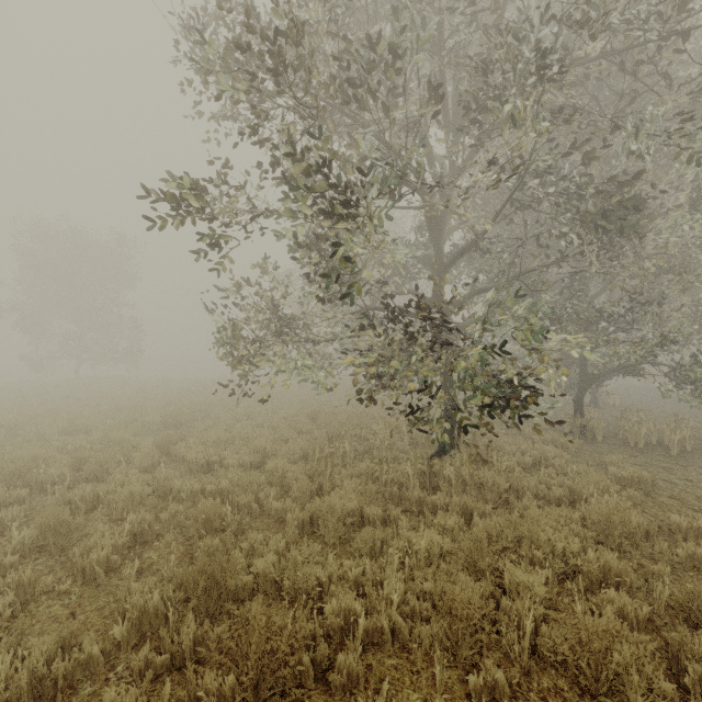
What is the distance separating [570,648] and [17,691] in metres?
4.67

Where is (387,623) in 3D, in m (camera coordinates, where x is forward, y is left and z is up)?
(3.57, -0.37, -2.77)

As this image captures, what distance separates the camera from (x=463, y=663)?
131 inches

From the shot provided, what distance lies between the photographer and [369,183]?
4.29 meters

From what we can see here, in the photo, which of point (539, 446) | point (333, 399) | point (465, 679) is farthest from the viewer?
point (333, 399)

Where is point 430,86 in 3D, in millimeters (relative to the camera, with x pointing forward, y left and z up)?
(5410, -1226, 4083)

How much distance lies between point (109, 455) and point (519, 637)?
884 cm

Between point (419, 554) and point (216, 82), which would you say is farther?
point (216, 82)

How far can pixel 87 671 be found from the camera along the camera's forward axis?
322cm

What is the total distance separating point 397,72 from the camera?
5445 millimetres

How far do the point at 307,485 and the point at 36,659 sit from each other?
4323mm

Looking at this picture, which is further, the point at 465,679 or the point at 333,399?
the point at 333,399

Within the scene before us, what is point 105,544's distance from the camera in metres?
4.91

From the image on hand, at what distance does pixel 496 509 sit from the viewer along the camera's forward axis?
654cm

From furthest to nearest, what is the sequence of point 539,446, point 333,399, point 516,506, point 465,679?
point 333,399 > point 539,446 > point 516,506 > point 465,679

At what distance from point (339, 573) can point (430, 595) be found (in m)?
1.09

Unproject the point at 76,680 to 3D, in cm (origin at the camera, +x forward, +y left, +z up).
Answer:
(314, 246, -295)

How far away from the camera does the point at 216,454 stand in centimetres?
887

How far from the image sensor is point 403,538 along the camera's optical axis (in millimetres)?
5156

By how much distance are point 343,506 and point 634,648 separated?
140 inches

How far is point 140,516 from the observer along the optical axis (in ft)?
18.1

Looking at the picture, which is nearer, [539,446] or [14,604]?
[14,604]

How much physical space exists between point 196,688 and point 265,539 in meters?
2.53
